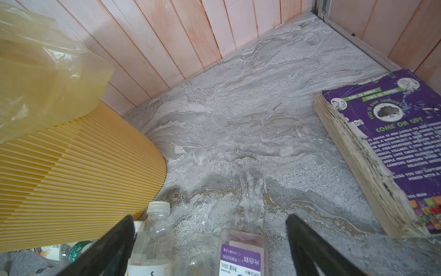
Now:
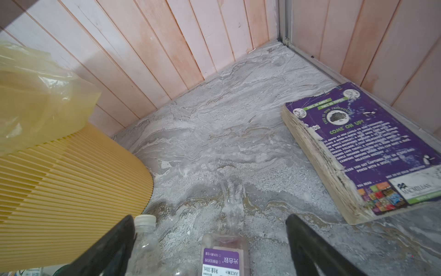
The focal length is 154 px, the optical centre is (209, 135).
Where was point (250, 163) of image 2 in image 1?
[273, 156]
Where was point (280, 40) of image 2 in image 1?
[315, 13]
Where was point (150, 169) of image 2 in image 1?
[163, 153]
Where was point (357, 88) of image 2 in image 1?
[415, 77]
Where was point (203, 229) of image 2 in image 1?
[219, 221]
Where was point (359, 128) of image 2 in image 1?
[415, 128]
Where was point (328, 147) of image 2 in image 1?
[373, 147]
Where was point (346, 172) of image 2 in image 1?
[394, 179]
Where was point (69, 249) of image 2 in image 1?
[86, 230]
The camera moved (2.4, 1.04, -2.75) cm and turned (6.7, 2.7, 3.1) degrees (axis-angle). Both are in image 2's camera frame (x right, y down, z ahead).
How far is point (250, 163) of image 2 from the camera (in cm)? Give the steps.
Match in image 1: (273, 156)
Lens distortion: small
Corrected for the turn = (273, 156) rotated by (-6.7, -2.7, -3.1) degrees = (267, 171)
Disparity in x = 267 - 250 = 17 px
Pixels from centre = 267 - 209 = 58 px
Depth = (focal length × move right - pixels from centre × move ahead) / disparity = (154 × 2.4 - 58 × (-2.75)) / 17 = (369.6 - (-159.5)) / 17 = 529.1 / 17 = 31.1 cm
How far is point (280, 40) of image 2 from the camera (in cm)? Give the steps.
Match in image 1: (315, 13)
Lens distortion: small, but non-square pixels can throw off triangulation
Estimated depth ≈ 49.3 cm
